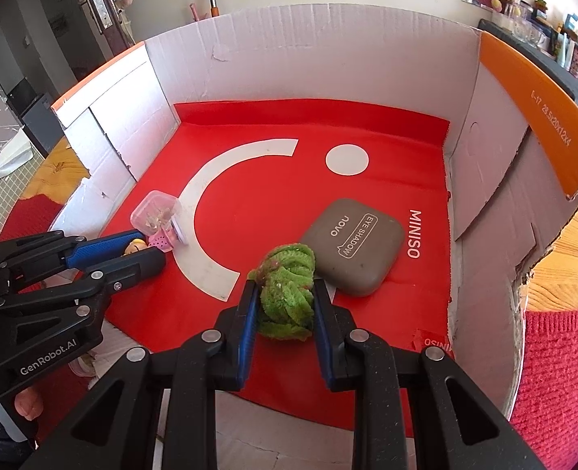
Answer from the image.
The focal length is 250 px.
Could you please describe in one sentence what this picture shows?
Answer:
Black gripper fingers hold a leafy green object over an open cardboard box with a red and white bottom, which also holds a rounded brown case and a few small items near another gripper.
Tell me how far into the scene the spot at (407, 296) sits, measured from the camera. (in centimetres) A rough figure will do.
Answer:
Around 12 cm
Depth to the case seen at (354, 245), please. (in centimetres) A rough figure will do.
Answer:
Around 12 cm
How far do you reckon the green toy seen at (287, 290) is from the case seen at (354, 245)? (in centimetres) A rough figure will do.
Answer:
Around 4 cm
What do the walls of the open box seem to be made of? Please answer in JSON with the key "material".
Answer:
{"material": "cardboard"}
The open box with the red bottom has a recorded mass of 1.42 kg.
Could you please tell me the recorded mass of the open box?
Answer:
1.42 kg
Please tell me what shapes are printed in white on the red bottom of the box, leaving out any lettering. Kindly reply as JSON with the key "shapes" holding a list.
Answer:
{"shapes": ["curved arc", "round dot"]}
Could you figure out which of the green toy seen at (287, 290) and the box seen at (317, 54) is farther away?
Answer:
The box
